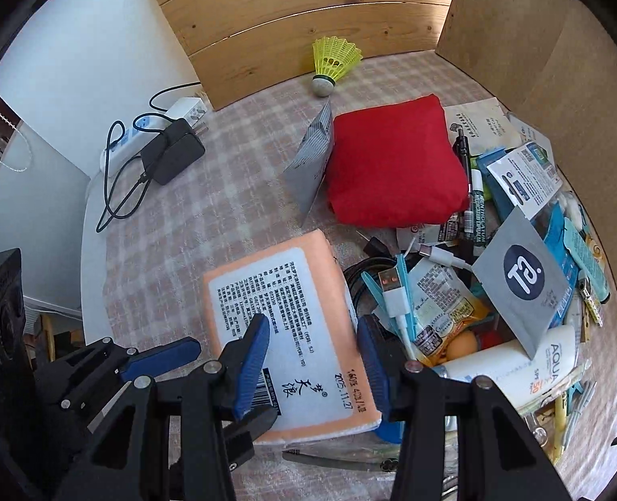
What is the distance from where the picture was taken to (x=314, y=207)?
198 millimetres

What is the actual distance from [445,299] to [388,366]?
8.6cm

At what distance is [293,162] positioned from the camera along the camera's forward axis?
13.4 cm

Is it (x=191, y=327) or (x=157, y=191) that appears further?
(x=157, y=191)

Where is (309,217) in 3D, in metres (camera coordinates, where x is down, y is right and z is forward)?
(-0.026, 0.001, 0.196)

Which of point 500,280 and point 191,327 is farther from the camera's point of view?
point 191,327

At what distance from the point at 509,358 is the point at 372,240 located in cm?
12.1

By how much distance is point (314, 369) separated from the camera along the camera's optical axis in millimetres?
111

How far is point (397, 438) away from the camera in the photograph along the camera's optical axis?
0.12m

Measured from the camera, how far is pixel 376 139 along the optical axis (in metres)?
0.16

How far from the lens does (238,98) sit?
0.27 m

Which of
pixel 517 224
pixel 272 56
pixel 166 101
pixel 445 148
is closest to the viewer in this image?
pixel 517 224

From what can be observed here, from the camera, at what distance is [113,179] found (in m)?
0.28

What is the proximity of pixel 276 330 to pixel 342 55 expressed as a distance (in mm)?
290

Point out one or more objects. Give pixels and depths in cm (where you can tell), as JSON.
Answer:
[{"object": "red pouch", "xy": [396, 160], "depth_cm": 15.0}, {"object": "grey sachet", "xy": [311, 157], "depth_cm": 13.8}, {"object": "yellow shuttlecock", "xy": [332, 65], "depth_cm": 22.4}, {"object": "brown board", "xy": [532, 49]}, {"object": "wooden panel", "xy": [292, 32]}]

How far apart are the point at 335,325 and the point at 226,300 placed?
0.06 meters

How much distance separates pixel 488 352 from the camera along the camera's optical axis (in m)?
0.10

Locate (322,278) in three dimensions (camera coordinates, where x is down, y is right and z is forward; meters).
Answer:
(0.014, 0.007, 0.125)
